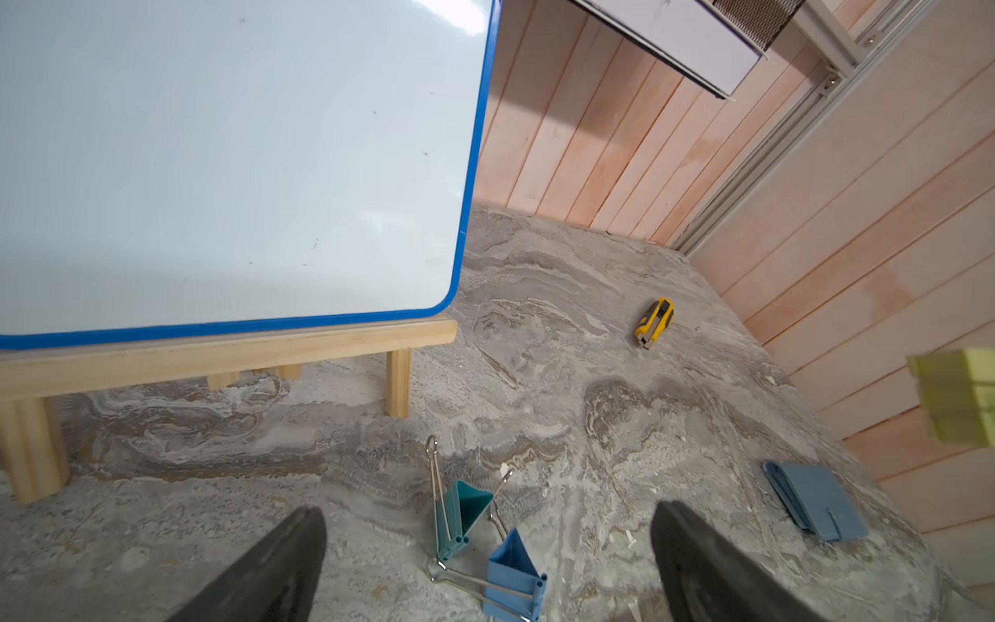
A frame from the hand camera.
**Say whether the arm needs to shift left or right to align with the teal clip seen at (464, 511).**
left

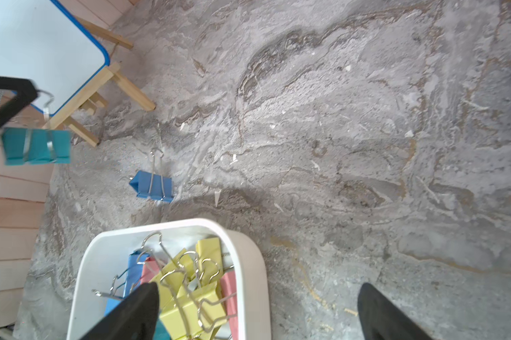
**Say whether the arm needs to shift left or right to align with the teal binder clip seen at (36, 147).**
left

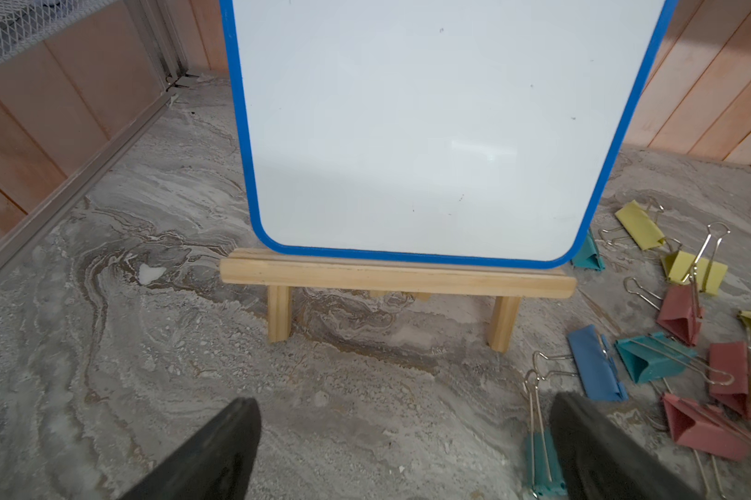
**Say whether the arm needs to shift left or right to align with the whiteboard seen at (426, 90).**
right

